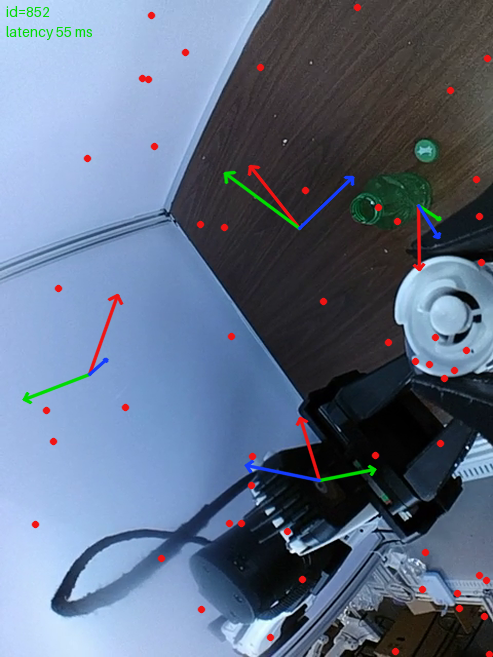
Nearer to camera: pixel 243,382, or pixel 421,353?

pixel 421,353

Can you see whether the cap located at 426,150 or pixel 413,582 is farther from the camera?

pixel 413,582

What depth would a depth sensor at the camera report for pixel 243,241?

677 mm

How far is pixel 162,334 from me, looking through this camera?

735 mm

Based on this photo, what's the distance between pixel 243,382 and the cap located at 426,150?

578 mm

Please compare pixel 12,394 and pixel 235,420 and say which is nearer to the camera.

pixel 12,394

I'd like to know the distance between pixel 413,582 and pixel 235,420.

679 mm

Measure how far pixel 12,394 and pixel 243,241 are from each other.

540 mm

